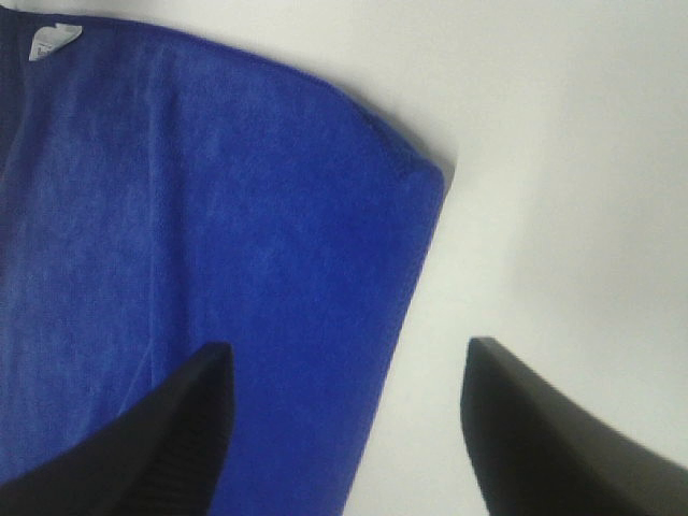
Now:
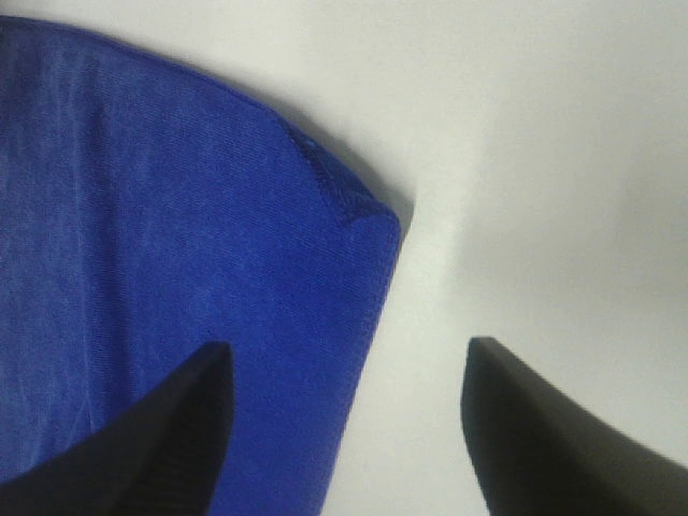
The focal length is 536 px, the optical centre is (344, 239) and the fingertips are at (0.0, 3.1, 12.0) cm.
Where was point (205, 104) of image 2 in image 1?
[273, 88]
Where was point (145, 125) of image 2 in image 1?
[217, 108]
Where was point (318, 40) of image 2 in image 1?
[376, 31]
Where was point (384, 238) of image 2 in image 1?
[429, 194]
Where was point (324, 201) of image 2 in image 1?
[377, 165]
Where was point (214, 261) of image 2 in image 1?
[275, 225]
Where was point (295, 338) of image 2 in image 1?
[346, 288]
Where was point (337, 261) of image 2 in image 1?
[386, 217]
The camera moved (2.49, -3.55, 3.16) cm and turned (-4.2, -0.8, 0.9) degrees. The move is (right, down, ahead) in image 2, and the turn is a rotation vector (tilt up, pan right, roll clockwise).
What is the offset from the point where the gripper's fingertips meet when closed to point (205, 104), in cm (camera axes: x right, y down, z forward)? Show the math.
Match in image 1: (273, 88)
Lens distortion: small
Without the rotation = (273, 88) rotated by (4.2, 0.8, -0.9) degrees = (276, 46)
Disparity in x = 276 − 205 = 71 px
Pixels from centre = 276 − 344 = -68 px
Depth = (focal length × move right − pixels from centre × move ahead) / disparity = (536 × 2.49 − (-68) × 3.16) / 71 = (1334.64 − (-214.88)) / 71 = 1549.52 / 71 = 21.8 cm
Right of the camera = (x − centre x) × depth / focal length = (205 − 344) × 21.8 / 536 = -5.7 cm
Down from the camera = (y − centre y) × depth / focal length = (104 − 239) × 21.8 / 536 = -5.5 cm
Offset = (right, down, depth) − fingertips = (-5.7, -5.5, 21.8) − (0.0, 3.1, 12.0) = (-5.7, -8.6, 9.8) cm
Is that point where the fingertips would close? no
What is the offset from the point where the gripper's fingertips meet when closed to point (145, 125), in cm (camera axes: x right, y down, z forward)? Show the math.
Match in image 1: (217, 108)
Lens distortion: small
Without the rotation = (217, 108) rotated by (4.2, 0.8, -0.9) degrees = (220, 68)
Disparity in x = 220 − 145 = 75 px
Pixels from centre = 220 − 344 = -124 px
Depth = (focal length × move right − pixels from centre × move ahead) / disparity = (536 × 2.49 − (-124) × 3.16) / 75 = (1334.64 − (-391.84)) / 75 = 1726.48 / 75 = 23.0 cm
Right of the camera = (x − centre x) × depth / focal length = (145 − 344) × 23.0 / 536 = -8.5 cm
Down from the camera = (y − centre y) × depth / focal length = (125 − 239) × 23.0 / 536 = -4.9 cm
Offset = (right, down, depth) − fingertips = (-8.5, -4.9, 23.0) − (0.0, 3.1, 12.0) = (-8.5, -8.0, 11.0) cm
Is that point where the fingertips would close? no
